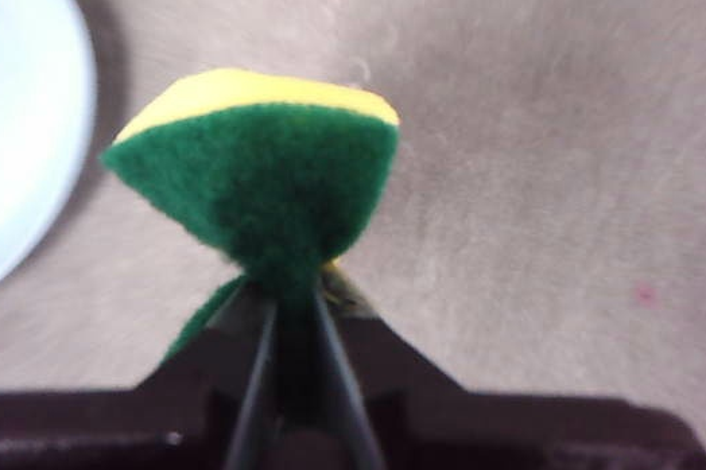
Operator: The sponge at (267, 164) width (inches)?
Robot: About 2.0 inches.
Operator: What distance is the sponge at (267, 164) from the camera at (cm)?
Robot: About 11.1 centimeters.
